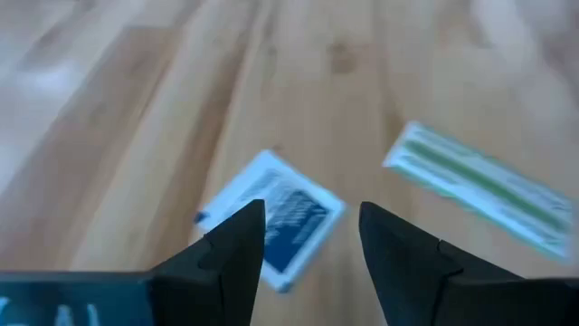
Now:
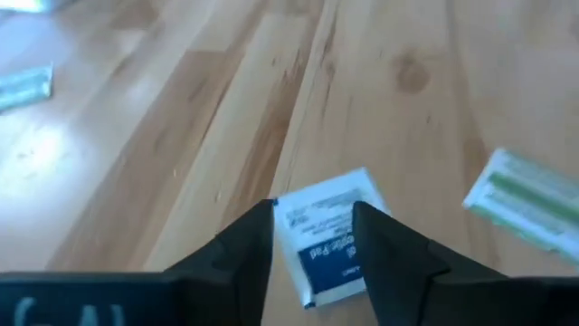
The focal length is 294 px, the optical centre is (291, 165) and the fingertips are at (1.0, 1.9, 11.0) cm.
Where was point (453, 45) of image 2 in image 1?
[377, 38]
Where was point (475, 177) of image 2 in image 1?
[391, 143]
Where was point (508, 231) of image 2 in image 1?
[418, 184]
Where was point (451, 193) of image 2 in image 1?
[373, 156]
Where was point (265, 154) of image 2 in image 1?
[207, 128]
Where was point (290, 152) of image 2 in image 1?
[232, 126]
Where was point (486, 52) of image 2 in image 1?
[403, 45]
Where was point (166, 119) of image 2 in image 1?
[103, 93]
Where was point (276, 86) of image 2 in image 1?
[218, 65]
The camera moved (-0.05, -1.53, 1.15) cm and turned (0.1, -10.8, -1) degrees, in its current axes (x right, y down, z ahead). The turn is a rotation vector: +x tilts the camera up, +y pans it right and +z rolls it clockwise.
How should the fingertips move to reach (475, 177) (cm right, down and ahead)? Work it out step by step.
Match in image 1: (391, 143)
Lens distortion: small
With the camera's turn undone = (391, 143) rotated by (-0.1, 10.8, 1) degrees = (458, 144)
Parallax in y = 144 − 177 = -33 px
Pixels from centre = 144 − 165 = -21 px
Depth = (focal length × move down − pixels from centre × move ahead) / parallax = (294 × (-1.53) − (-21) × 1.15) / (-33) = (-449.82 − (-24.15)) / (-33) = -425.67 / (-33) = 12.9 cm
Right of the camera = (x − centre x) × depth / focal length = (475 − 291) × 12.9 / 294 = 8.1 cm
Down from the camera = (y − centre y) × depth / focal length = (177 − 165) × 12.9 / 294 = 0.5 cm
Offset = (right, down, depth) − fingertips = (8.1, 0.5, 12.9) − (1.0, 1.9, 11.0) = (7.1, -1.4, 1.9) cm
Between the fingers? no
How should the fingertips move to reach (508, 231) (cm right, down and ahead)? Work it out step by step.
Match in image 1: (418, 184)
Lens distortion: small
With the camera's turn undone = (418, 184) rotated by (-0.1, 10.8, 1) degrees = (490, 190)
Parallax in y = 190 − 231 = -41 px
Pixels from centre = 190 − 165 = 25 px
Depth = (focal length × move down − pixels from centre × move ahead) / parallax = (294 × (-1.53) − 25 × 1.15) / (-41) = (-449.82 − 28.75) / (-41) = -478.57 / (-41) = 11.7 cm
Right of the camera ≈ 8.8 cm
Down from the camera ≈ 2.6 cm
Offset = (right, down, depth) − fingertips = (8.8, 2.6, 11.7) − (1.0, 1.9, 11.0) = (7.8, 0.7, 0.7) cm
Between the fingers? no
